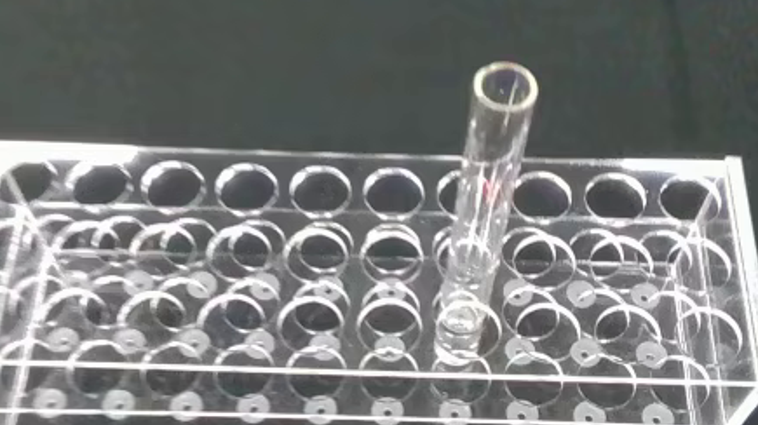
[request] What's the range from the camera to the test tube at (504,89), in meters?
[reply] 0.270 m
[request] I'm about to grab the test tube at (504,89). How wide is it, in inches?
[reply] 0.6 in
